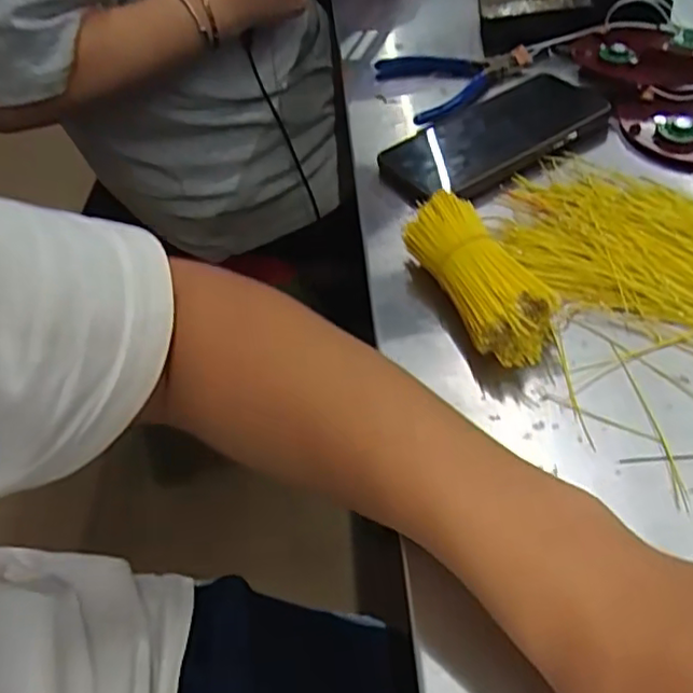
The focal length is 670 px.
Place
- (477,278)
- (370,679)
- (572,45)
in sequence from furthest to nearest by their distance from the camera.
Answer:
(572,45) > (370,679) > (477,278)

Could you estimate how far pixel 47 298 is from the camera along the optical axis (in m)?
0.260

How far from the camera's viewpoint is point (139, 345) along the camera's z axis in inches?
11.15

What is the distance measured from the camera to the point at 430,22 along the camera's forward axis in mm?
807

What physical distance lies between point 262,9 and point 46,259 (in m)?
0.525

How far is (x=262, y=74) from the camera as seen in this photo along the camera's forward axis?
72.9 centimetres

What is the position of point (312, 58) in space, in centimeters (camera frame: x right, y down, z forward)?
(-3.8, -34.2, 79.3)

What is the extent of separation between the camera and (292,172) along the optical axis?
0.803m

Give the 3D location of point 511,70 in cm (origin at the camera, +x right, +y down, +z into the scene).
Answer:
(13.6, -22.8, 53.1)

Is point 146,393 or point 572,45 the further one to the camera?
point 572,45

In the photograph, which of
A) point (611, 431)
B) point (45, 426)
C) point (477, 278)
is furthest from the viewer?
point (477, 278)

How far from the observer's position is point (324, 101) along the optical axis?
0.781 meters

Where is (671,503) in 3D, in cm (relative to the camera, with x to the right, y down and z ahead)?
(14.4, 6.9, 28.2)

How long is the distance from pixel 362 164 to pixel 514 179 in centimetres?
48.9

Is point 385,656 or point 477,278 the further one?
point 385,656

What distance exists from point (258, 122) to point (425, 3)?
0.813 feet

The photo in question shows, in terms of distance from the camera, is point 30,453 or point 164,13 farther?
point 164,13

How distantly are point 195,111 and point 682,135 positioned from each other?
50.5 cm

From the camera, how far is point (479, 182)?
43.5 cm

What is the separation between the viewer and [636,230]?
37.3cm

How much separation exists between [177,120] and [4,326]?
54.9cm

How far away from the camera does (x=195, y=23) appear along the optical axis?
0.645m

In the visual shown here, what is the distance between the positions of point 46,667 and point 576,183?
391 mm
